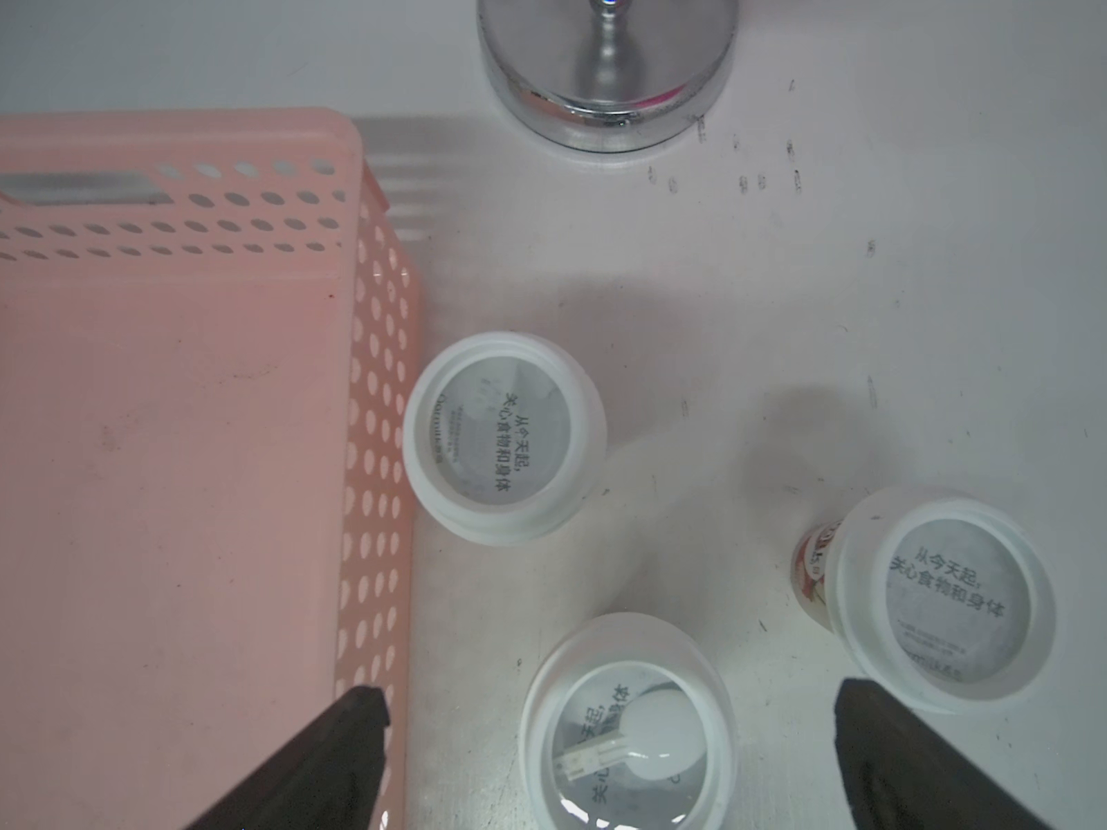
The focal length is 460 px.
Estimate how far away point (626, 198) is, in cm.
26.1
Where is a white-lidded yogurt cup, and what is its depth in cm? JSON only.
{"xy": [923, 577], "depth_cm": 16.1}
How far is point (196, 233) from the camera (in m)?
0.21
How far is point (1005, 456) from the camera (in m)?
0.24
